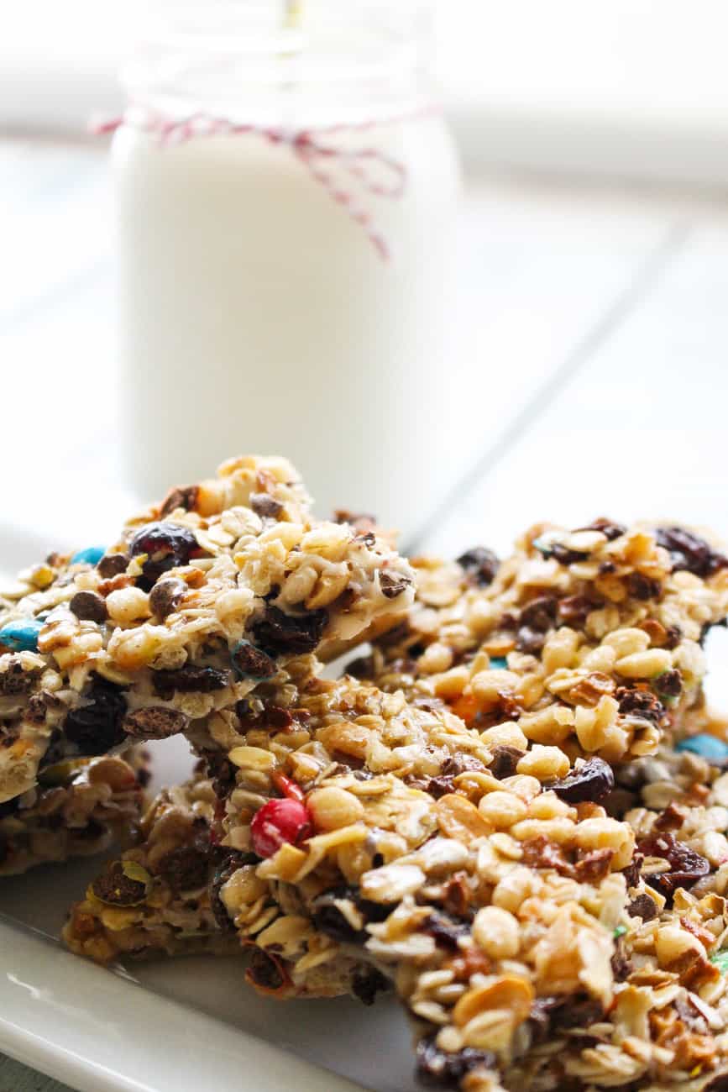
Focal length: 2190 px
Width-wise, the milk comes in at 7.9 centimetres.
The distance from the camera to the dried cranberry at (188, 680) is 34.3 centimetres.
